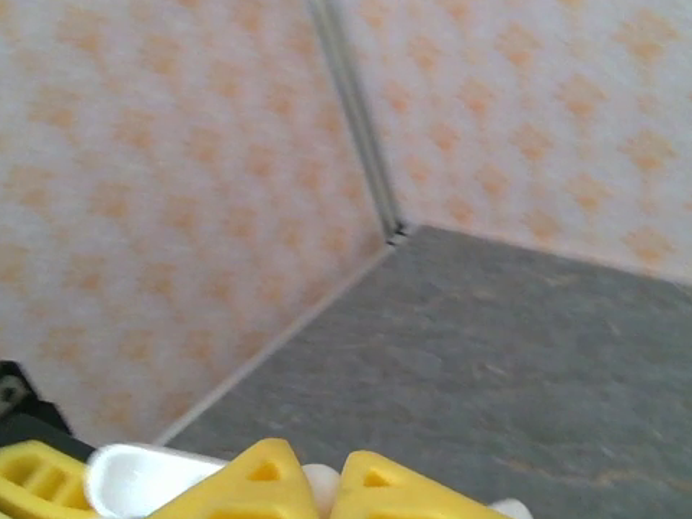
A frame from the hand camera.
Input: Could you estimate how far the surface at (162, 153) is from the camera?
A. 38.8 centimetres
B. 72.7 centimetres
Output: B
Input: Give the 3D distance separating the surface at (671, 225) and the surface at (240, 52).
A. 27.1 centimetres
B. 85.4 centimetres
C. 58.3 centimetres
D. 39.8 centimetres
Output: C
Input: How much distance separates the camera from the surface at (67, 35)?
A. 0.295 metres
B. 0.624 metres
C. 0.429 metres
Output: B
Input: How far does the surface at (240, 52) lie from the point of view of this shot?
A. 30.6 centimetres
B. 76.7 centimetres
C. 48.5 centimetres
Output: B
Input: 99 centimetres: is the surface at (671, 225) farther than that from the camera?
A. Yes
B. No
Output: B
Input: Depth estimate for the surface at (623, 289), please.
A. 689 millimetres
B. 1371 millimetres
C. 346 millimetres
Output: A
